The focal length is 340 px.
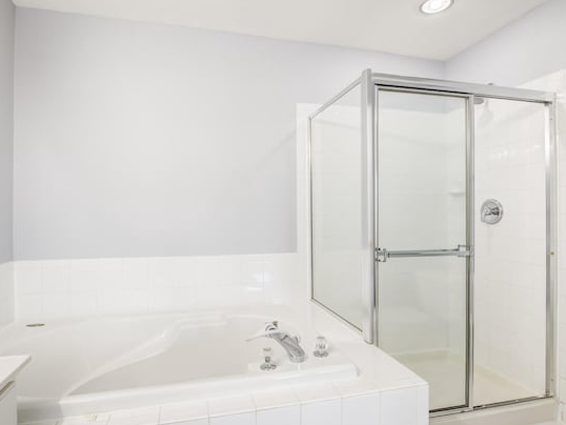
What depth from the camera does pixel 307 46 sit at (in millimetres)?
2466

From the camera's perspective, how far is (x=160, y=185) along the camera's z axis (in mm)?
2162

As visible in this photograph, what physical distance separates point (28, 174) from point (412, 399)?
2.31 meters

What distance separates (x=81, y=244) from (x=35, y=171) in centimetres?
51

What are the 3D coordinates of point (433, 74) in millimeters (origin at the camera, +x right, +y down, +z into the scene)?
(1195, -1099, 2796)

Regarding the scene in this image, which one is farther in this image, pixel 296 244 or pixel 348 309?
pixel 296 244

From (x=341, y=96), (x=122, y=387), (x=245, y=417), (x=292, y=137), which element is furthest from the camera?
(x=292, y=137)

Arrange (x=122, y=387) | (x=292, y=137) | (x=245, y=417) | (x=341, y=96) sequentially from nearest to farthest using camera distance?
(x=245, y=417), (x=122, y=387), (x=341, y=96), (x=292, y=137)

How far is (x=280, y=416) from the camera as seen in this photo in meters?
1.11

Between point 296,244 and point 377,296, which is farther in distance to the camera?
point 296,244

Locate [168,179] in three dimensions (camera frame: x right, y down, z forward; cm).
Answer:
(-75, -21, 218)

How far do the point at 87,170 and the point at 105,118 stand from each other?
35 centimetres

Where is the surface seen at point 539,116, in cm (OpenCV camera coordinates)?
(149, -56, 208)

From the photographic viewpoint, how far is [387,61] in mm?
2657

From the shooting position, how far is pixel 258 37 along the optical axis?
2361mm

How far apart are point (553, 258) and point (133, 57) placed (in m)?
2.80

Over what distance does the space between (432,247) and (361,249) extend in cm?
41

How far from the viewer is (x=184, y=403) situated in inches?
44.5

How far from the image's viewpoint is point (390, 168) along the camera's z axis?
5.88ft

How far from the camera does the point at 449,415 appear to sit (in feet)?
5.97

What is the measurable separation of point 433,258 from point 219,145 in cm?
148

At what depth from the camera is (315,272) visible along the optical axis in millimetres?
2400

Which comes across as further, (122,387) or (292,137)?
(292,137)
